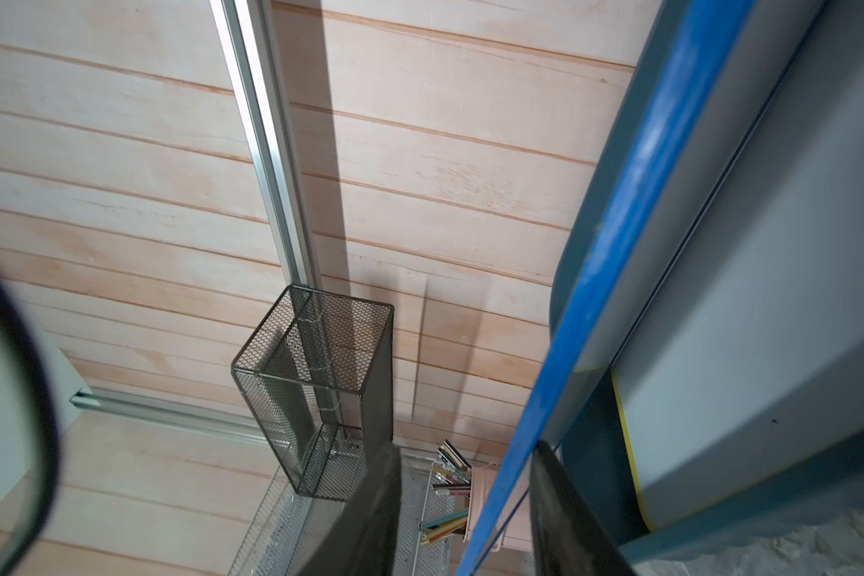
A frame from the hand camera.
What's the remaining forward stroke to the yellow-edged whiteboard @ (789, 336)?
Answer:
Approx. 6.1 cm
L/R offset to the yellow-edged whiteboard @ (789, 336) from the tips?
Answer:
14.2 cm right
